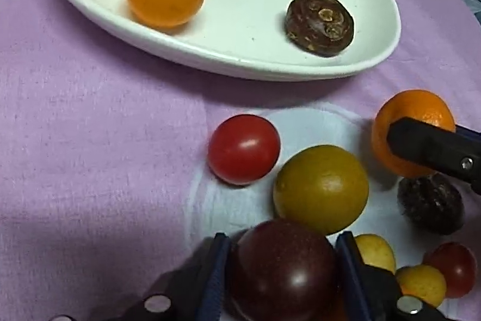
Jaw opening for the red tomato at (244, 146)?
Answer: 2.8 cm
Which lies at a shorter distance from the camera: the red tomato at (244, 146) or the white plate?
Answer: The red tomato
